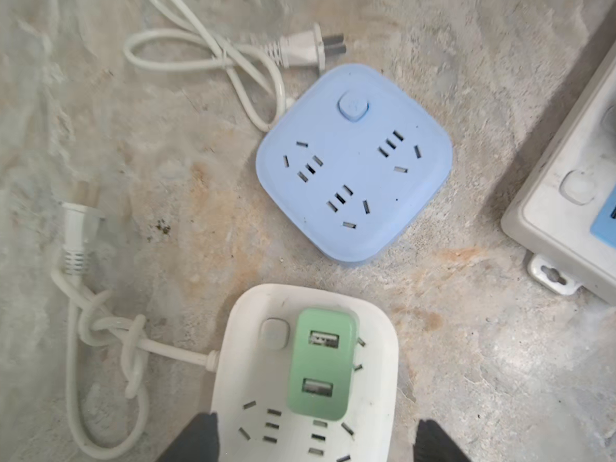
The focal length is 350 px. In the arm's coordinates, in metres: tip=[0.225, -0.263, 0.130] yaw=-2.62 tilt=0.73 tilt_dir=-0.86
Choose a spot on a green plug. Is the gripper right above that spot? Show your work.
Green plug: pixel (320, 375)
Where the gripper would land: (332, 395)
Offset right in the picture ≈ -0.004 m
Offset up in the picture ≈ 0.007 m
Picture right, in the arm's axes = (cos(yaw), sin(yaw)) = (cos(-2.62), sin(-2.62)) = (-0.867, -0.498)
Picture up, in the arm's axes = (-sin(yaw), cos(yaw)) = (0.498, -0.867)
Move = offset right × picture right + offset up × picture up = -0.004 × (-0.867, -0.498) + 0.007 × (0.498, -0.867) = (0.007, -0.004) m
Goal = tip + move = (0.225, -0.263) + (0.007, -0.004) = (0.232, -0.267) m
Length of the move = √(0.007² + (-0.004)²) = 0.008 m
Lined up (within 0.02 m)? 0.008 < 0.02, so yes
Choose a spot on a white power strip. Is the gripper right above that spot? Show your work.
White power strip: pixel (320, 460)
Where the gripper would land: (332, 395)
Offset right in the picture ≈ -0.012 m
Offset up in the picture ≈ -0.037 m
Picture right, in the arm's axes = (cos(yaw), sin(yaw)) = (cos(-2.62), sin(-2.62)) = (-0.867, -0.498)
Picture up, in the arm's axes = (-sin(yaw), cos(yaw)) = (0.498, -0.867)
Move = offset right × picture right + offset up × picture up = -0.012 × (-0.867, -0.498) + (-0.037) × (0.498, -0.867) = (-0.008, 0.038) m
Goal = tip + move = (0.225, -0.263) + (-0.008, 0.038) = (0.217, -0.225) m
Length of the move = √((-0.008)² + 0.038²) = 0.039 m
Lined up (within 0.02 m)? 0.039 ≥ 0.02, so no
